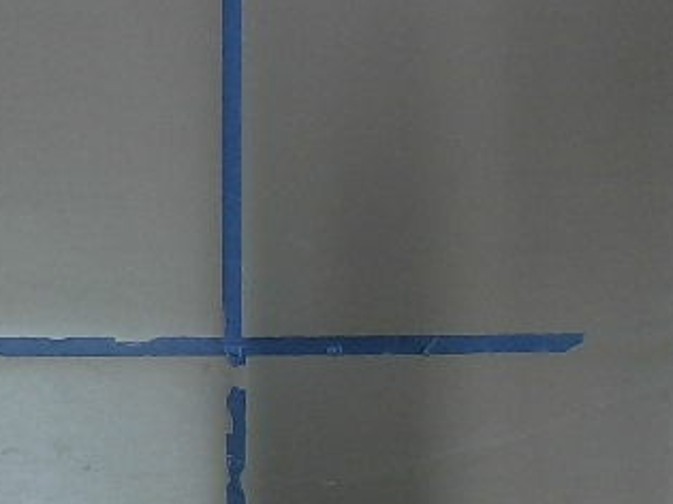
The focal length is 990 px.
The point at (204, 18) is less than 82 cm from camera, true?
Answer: Yes
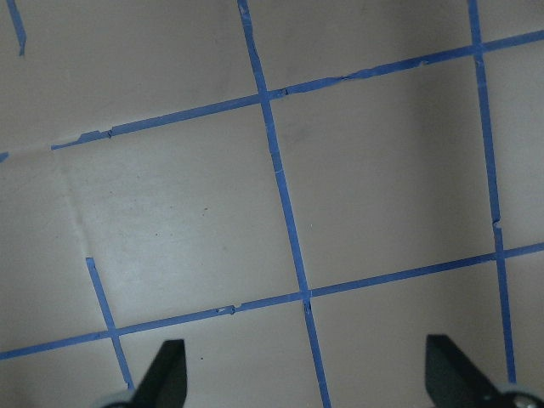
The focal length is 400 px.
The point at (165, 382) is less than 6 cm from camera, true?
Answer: No
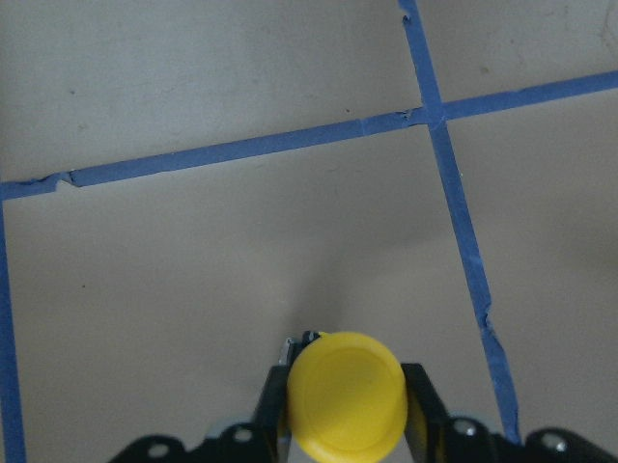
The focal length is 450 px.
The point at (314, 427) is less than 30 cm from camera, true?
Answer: Yes
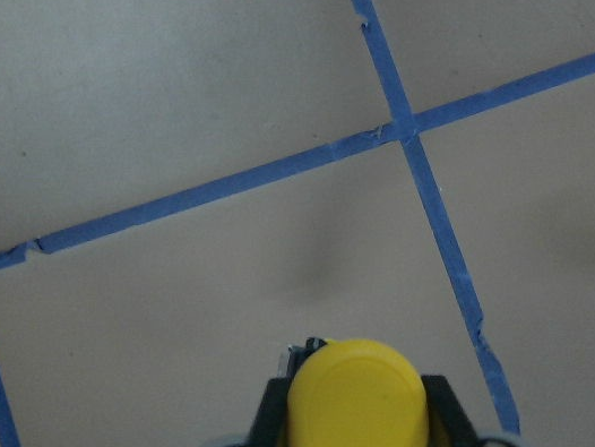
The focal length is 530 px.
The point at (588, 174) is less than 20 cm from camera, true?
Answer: No
